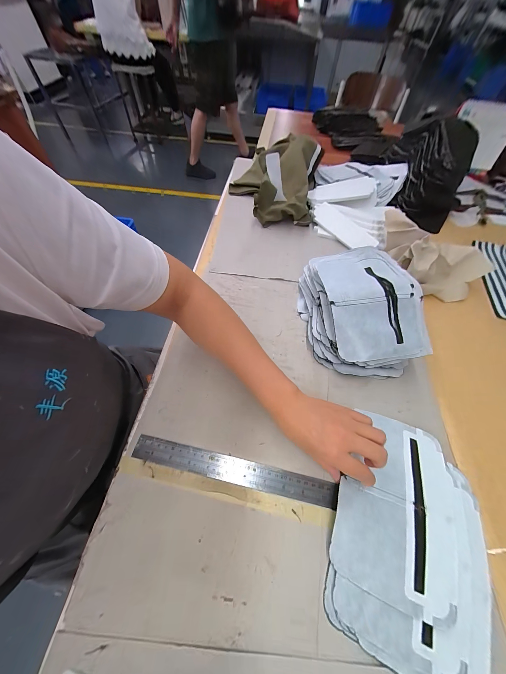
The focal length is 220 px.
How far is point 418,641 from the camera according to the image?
21.8 cm

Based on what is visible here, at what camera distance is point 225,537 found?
0.848ft

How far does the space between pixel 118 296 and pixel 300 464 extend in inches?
12.06

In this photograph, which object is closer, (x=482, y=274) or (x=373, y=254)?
(x=373, y=254)

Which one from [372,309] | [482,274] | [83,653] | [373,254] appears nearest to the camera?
[83,653]

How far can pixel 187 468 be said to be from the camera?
0.29m

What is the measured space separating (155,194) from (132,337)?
2.04 metres

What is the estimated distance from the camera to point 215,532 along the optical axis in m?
0.26

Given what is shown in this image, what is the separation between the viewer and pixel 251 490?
285 millimetres

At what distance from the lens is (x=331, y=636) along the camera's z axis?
0.22m

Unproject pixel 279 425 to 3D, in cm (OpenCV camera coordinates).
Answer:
(3.5, 11.6, 28.9)

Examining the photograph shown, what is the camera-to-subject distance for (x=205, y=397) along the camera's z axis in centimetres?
33.7

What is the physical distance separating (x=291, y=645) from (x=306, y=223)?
27.37 inches

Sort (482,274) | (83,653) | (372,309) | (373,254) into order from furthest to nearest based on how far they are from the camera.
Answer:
(482,274), (373,254), (372,309), (83,653)

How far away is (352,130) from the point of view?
83.3 cm

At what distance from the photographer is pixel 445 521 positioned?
0.852 feet

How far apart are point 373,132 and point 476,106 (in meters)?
0.31

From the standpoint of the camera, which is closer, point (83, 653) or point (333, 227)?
point (83, 653)

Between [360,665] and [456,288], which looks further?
[456,288]

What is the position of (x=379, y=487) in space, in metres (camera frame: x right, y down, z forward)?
(0.163, 0.193, 0.283)

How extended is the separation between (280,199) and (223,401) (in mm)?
495

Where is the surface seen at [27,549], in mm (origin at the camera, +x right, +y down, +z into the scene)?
(-191, 180, 187)

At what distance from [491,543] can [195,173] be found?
2563 mm
